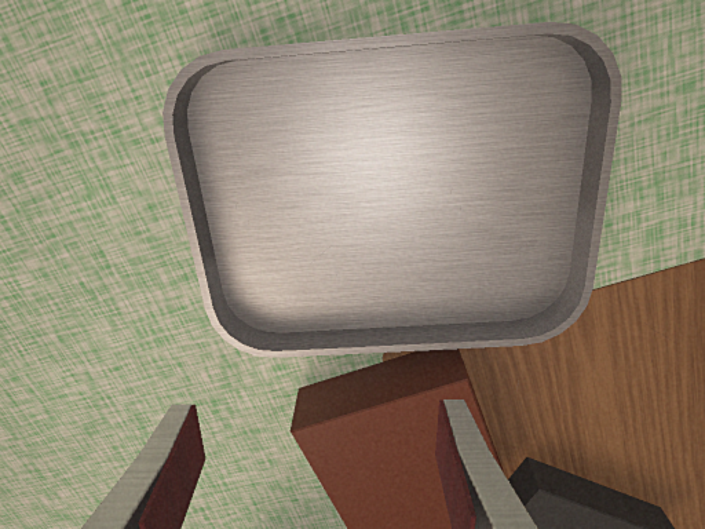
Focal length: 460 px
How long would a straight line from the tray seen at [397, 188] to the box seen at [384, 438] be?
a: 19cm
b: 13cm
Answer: b: 13cm
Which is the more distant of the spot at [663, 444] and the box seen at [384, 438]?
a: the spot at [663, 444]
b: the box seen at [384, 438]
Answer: a: the spot at [663, 444]
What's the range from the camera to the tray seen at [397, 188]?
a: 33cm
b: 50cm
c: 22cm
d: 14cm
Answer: c: 22cm
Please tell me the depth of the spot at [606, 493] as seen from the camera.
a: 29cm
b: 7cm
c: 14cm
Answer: a: 29cm
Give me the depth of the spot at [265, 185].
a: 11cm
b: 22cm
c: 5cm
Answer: b: 22cm
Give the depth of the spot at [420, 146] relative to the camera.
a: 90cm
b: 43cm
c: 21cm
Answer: c: 21cm
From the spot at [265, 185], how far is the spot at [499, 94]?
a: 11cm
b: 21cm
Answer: a: 11cm
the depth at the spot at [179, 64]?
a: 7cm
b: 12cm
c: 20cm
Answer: c: 20cm
